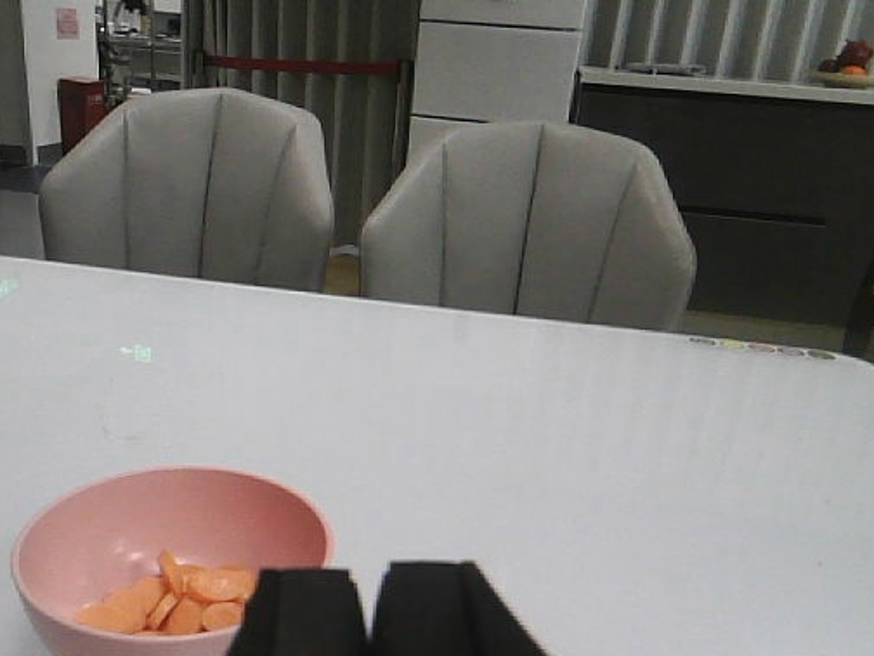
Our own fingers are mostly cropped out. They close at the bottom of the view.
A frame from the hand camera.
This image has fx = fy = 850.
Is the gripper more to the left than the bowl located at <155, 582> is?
no
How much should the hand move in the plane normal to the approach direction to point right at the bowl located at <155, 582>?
left by 3.9 inches and down by 6.2 inches
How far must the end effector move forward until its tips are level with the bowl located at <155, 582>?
10.1 inches
